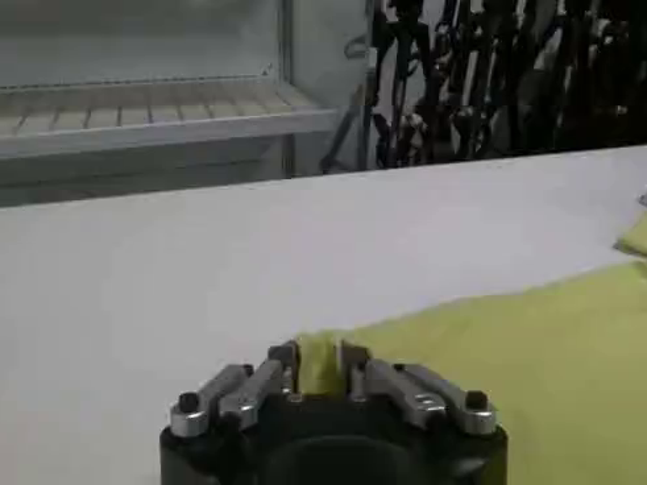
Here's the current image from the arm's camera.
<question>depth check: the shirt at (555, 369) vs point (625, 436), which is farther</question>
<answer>the shirt at (555, 369)</answer>
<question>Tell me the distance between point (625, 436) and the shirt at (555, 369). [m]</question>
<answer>about 0.041 metres</answer>
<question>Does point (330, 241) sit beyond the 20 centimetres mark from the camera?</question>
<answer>yes</answer>
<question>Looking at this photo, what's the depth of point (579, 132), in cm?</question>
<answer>about 126.7 centimetres</answer>
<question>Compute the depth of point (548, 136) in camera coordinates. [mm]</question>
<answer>about 1297 millimetres</answer>
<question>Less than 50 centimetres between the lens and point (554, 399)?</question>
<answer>yes</answer>
